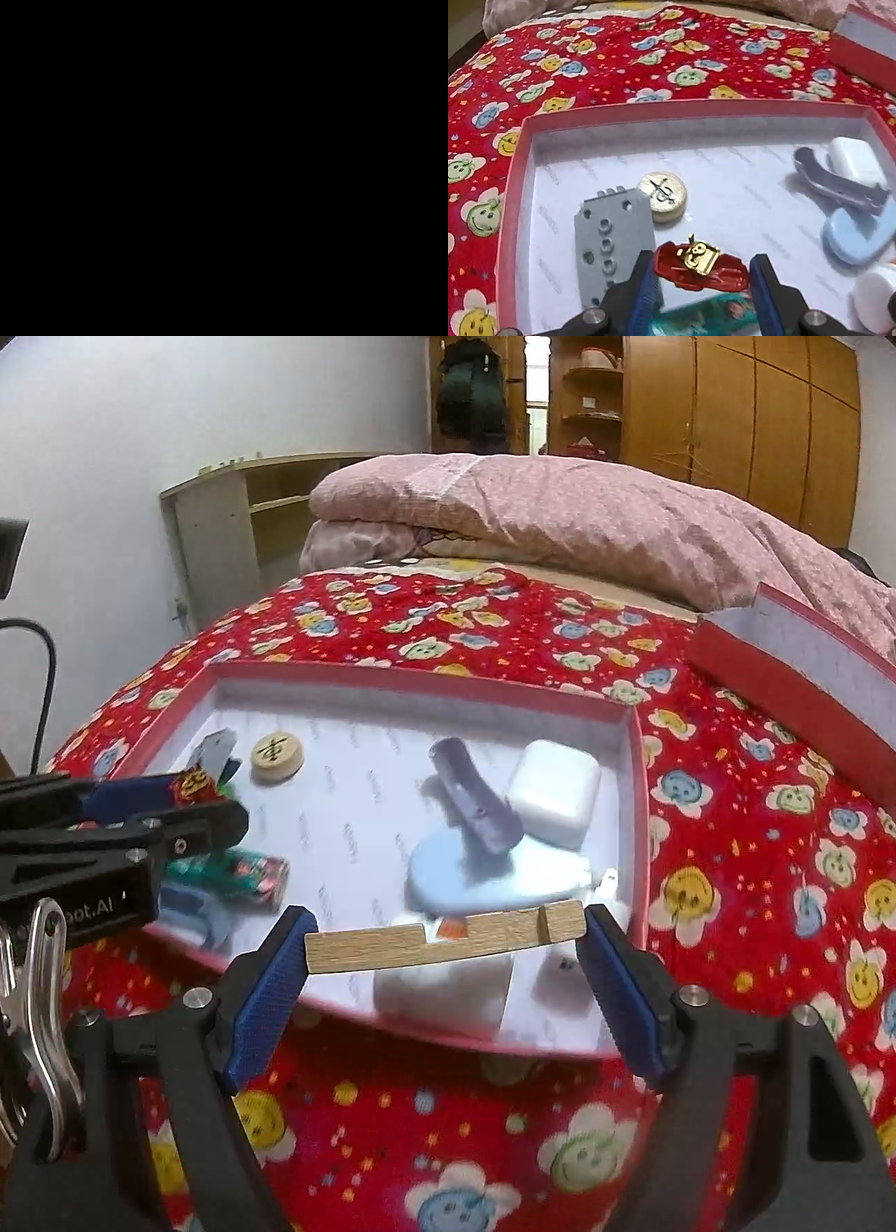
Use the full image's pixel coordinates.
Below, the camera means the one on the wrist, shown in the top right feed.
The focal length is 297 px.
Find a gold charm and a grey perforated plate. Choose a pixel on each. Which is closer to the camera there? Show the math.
Gold charm: at (699, 266), depth ≈ 10.9 cm
Grey perforated plate: at (612, 241), depth ≈ 13.6 cm
Depths: 10.9 < 13.6
Closer to the camera: gold charm
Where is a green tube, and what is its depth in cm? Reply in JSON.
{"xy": [699, 326], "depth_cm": 12.4}
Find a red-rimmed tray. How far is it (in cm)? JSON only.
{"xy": [513, 203], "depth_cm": 13.8}
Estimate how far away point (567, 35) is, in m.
0.358
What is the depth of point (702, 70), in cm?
29.0
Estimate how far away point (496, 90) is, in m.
0.250
